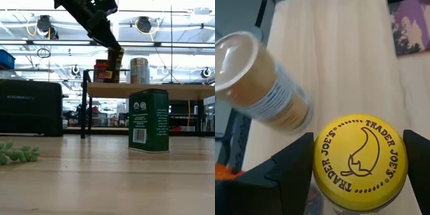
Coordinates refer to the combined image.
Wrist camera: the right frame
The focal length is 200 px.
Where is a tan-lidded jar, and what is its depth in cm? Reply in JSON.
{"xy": [255, 80], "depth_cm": 15.3}
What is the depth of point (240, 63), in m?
0.152
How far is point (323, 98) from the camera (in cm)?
24.9
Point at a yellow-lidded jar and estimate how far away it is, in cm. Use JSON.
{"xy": [359, 160], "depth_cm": 9.4}
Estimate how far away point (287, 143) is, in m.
0.235
